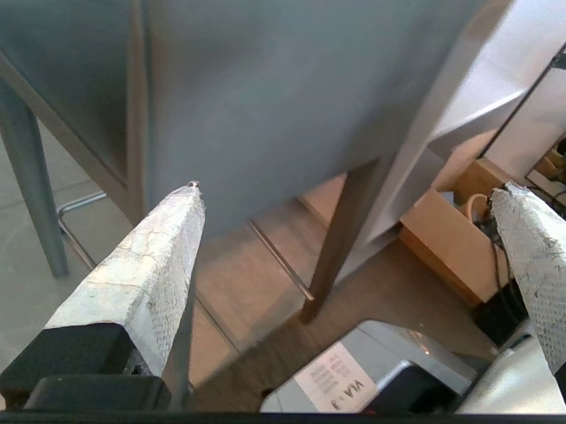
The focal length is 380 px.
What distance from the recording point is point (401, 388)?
595mm

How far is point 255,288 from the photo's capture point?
3.232 feet

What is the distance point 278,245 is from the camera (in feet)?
3.593

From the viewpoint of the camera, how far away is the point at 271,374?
0.847 m

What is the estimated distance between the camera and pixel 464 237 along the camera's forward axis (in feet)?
3.179

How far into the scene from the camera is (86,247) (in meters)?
0.963

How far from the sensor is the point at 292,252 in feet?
3.573

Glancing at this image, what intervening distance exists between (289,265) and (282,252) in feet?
0.153

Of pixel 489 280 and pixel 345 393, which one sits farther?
pixel 489 280

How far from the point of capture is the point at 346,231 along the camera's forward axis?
66.3cm

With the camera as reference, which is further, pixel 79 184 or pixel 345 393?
pixel 79 184

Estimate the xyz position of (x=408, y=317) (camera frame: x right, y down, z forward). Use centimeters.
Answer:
(35.0, 29.3, 103.4)

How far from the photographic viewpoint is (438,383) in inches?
23.75

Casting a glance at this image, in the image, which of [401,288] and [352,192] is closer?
[352,192]

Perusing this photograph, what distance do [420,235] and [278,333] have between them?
455 mm

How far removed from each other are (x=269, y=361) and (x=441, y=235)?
1.794 feet

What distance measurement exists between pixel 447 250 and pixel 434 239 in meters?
0.043

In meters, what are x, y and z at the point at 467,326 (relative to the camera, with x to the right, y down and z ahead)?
(0.533, 0.331, 1.056)

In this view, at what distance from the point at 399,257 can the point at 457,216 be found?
250 millimetres

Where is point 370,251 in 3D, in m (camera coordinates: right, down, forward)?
(0.272, 0.121, 1.161)

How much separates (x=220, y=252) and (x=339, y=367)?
1.668 feet
